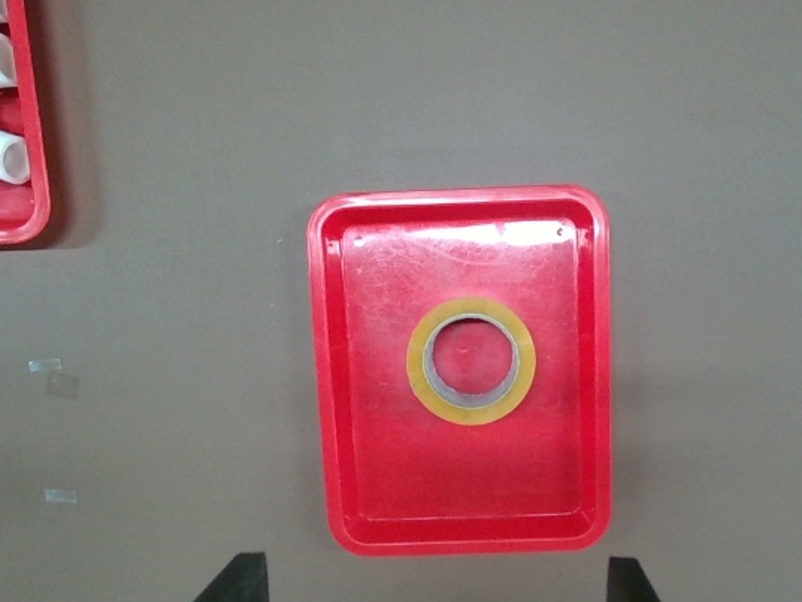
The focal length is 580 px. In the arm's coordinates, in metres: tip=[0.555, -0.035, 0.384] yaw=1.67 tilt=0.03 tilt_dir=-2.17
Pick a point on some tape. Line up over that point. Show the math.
Tape: at (471, 362)
Where the gripper would land: (475, 383)
Error right in the image: about -0.004 m
Error up in the image: about 0.020 m
Image right, in the arm's axes = (cos(yaw), sin(yaw)) = (cos(1.67), sin(1.67)) = (-0.099, 0.995)
Image up, in the arm's axes = (-sin(yaw), cos(yaw)) = (-0.995, -0.099)
Move = error right * image right + error up * image up = -0.004 * (-0.099, 0.995) + 0.020 * (-0.995, -0.099) = (-0.020, -0.006) m
New position = tip + move = (0.555, -0.035) + (-0.020, -0.006) = (0.535, -0.041) m
Distance to move = sqrt((-0.020)^2 + (-0.006)^2) = 0.021 m
Lined up before moving (within 0.02 m)? 0.021 >= 0.02, so no
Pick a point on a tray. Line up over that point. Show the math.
Tray: at (333, 374)
Where the gripper would land: (475, 383)
Error right in the image: about -0.128 m
Error up in the image: about 0.014 m
Image right, in the arm's axes = (cos(yaw), sin(yaw)) = (cos(1.67), sin(1.67)) = (-0.099, 0.995)
Image up, in the arm's axes = (-sin(yaw), cos(yaw)) = (-0.995, -0.099)
Move = error right * image right + error up * image up = -0.128 * (-0.099, 0.995) + 0.014 * (-0.995, -0.099) = (-0.001, -0.129) m
New position = tip + move = (0.555, -0.035) + (-0.001, -0.129) = (0.554, -0.164) m
Distance to move = sqrt((-0.001)^2 + (-0.129)^2) = 0.129 m
Lined up before moving (within 0.02 m)? 0.129 >= 0.02, so no
